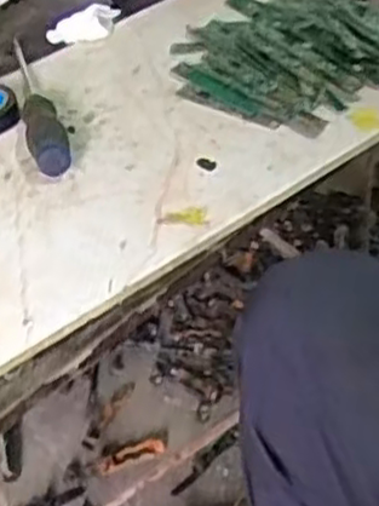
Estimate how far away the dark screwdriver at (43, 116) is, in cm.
72.8
